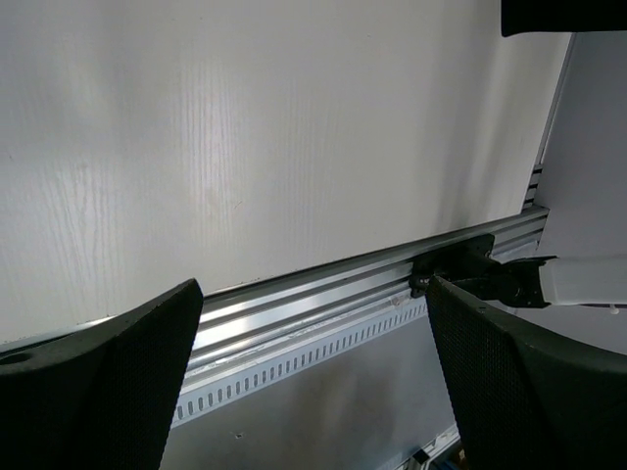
Question: Find the depth of the surface at <46, 67>. Report lengths in m. Return JSON.
Answer: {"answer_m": 0.239}

Question: Find the depth of the surface at <82, 227>. Report lengths in m. Return JSON.
Answer: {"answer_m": 0.283}

Question: Find the depth of the surface at <81, 291>. Report lengths in m. Return JSON.
Answer: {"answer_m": 0.299}

Question: Find the depth of the surface at <364, 218>. Report lengths in m. Return JSON.
Answer: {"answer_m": 0.465}

